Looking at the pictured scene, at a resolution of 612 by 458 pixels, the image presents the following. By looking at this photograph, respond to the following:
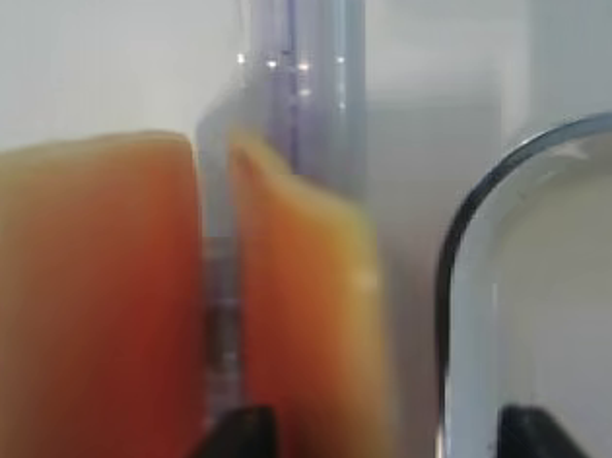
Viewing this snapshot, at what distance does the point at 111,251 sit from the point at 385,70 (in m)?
0.07

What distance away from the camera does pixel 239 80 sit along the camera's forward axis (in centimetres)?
17.9

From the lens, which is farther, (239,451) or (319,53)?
(319,53)

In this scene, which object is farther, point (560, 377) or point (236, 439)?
point (560, 377)

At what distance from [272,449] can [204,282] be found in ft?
0.25

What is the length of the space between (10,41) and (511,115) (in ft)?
0.31

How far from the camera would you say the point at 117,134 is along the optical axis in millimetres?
184

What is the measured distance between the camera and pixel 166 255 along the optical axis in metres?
0.16

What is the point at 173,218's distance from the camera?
0.16m

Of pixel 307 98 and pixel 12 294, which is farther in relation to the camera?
pixel 307 98

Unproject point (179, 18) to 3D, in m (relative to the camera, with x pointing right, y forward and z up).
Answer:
(-0.023, 0.178, 0.039)

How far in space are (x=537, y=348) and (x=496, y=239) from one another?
0.077ft

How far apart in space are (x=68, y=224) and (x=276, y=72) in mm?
72

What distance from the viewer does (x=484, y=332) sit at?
0.18 meters

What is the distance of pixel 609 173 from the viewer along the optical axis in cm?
17.4

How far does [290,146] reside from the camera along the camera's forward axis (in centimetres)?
18.0

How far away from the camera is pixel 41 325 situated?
10.7 centimetres

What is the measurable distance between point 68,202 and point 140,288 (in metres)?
0.03

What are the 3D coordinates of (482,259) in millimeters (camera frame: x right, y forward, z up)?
(34, 180, -6)

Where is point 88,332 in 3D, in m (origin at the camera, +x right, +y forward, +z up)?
(-0.027, 0.119, -0.013)

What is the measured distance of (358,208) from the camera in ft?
0.58
